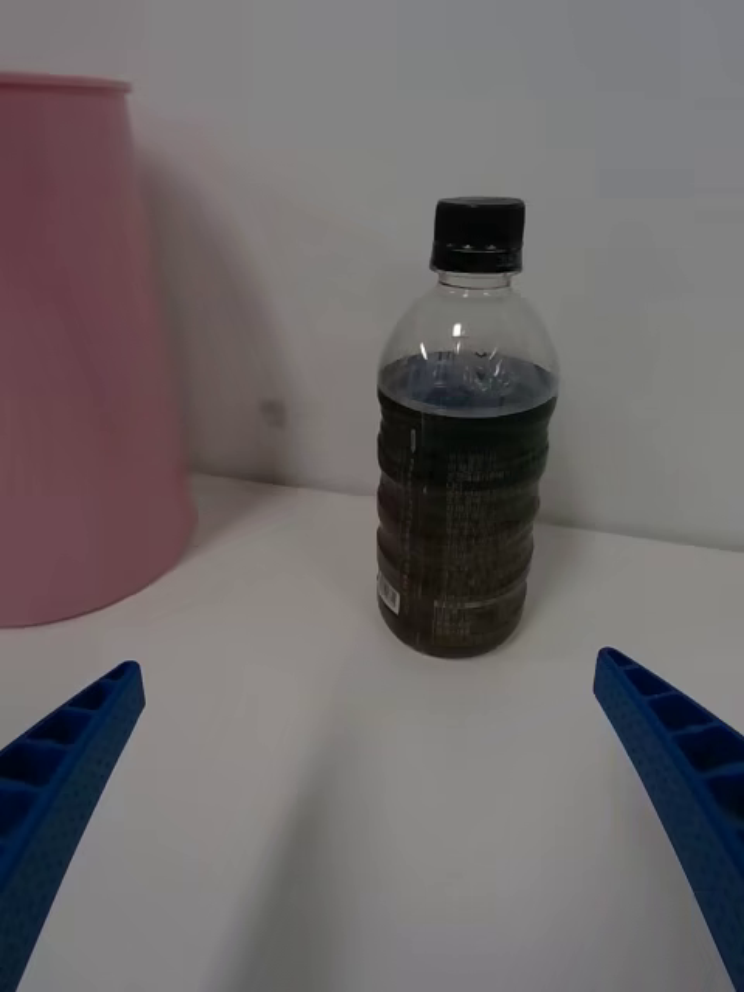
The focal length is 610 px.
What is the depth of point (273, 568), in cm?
33.3
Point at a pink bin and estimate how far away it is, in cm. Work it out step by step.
Location: (93, 476)
Endpoints: (97, 81), (97, 606)
Size in pixels = 606 - 81 = 525 px
True size ≈ 22.8 cm
Depth = focal length · true size / size in pixels = 610 · 22.8 / 525 = 26.5 cm
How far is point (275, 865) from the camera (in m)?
0.198
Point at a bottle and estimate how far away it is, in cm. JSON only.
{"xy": [468, 394], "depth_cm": 21.2}
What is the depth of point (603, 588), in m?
0.315
